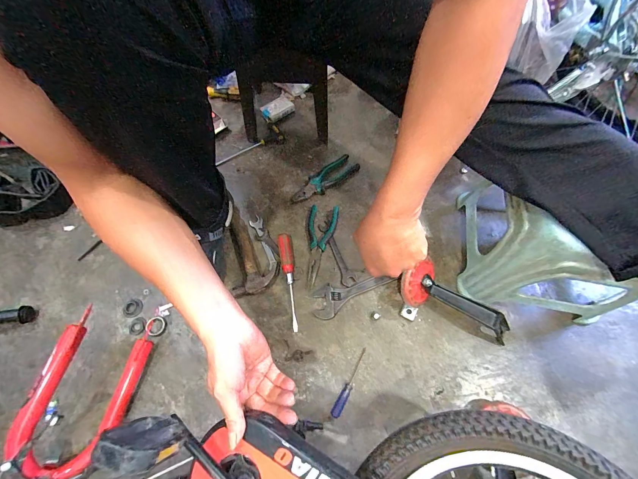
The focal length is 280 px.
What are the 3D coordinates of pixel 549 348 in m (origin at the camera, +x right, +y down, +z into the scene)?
(0.449, 0.212, 0.552)

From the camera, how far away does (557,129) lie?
15.47 inches

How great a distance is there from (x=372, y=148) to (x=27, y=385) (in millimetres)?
889

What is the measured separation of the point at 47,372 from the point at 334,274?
50.4 centimetres

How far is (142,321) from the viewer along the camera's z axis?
1.841ft

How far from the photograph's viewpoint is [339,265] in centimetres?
61.7

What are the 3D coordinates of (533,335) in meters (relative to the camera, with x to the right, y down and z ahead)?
(0.424, 0.190, 0.561)

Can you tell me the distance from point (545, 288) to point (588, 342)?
11.7cm

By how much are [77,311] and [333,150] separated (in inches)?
26.69

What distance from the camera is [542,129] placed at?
39.9 cm

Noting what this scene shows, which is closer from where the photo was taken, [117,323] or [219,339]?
[219,339]

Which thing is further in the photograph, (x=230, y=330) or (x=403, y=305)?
(x=403, y=305)

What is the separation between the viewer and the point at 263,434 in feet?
1.101

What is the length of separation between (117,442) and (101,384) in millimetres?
339

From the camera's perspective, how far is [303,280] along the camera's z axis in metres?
0.608

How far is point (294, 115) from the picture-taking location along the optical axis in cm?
81.4

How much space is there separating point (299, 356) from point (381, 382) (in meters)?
0.159

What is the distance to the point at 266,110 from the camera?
2.586ft

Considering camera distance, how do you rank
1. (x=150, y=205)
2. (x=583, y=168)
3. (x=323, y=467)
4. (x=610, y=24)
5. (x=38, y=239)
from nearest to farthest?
1. (x=323, y=467)
2. (x=150, y=205)
3. (x=583, y=168)
4. (x=610, y=24)
5. (x=38, y=239)

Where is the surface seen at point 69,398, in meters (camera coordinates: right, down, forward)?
(-0.446, 0.284, 0.507)

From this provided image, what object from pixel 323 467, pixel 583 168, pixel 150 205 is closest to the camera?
pixel 323 467

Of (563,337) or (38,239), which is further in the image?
(38,239)

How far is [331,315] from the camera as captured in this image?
1.844 ft
